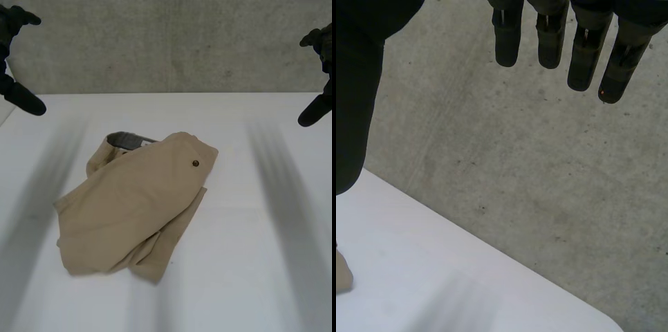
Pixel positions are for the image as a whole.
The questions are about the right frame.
Is it more than 18 cm from the camera to the surface at (378,269)?
Answer: Yes
Say how far the surface at (487,92) is from the surface at (568,170). Give it in centimeters.
Answer: 27.7
Estimate how far the surface at (378,269) lies from the surface at (350,263) in the physical scene. Give it in centimeters.
Answer: 4.3
